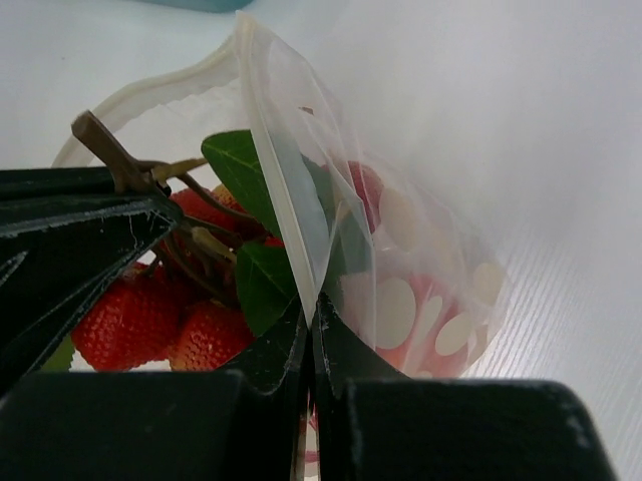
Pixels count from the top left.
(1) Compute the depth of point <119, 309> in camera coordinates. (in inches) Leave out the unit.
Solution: 5.9
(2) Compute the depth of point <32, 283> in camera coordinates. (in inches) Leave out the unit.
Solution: 4.1
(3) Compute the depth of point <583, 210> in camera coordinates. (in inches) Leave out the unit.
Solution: 10.9
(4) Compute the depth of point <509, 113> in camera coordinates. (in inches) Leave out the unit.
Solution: 11.4
